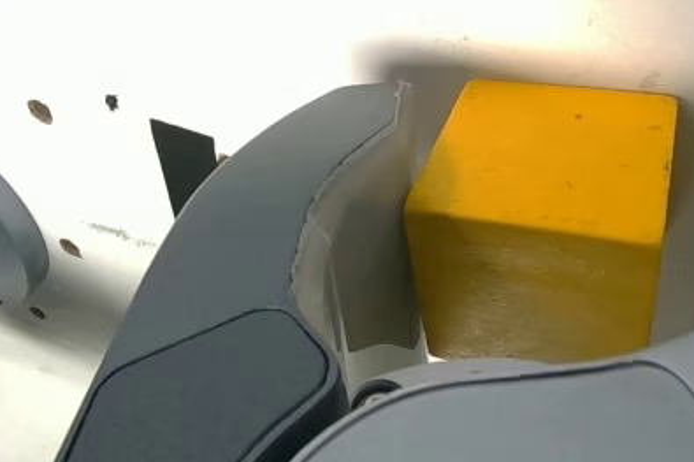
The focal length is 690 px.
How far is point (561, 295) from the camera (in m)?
0.109
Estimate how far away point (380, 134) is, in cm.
10.2
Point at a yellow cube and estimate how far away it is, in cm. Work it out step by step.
Pixel: (534, 213)
Edge pixels: (404, 213), (663, 235)
Apparent size = sqrt((663 - 404)^2 + (235 - 213)^2) = 260 px
Physical size ≈ 3.9 cm
Depth = focal length * physical size / apparent size = 690 * 3.9 / 260 = 10.3 cm
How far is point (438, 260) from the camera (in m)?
0.113
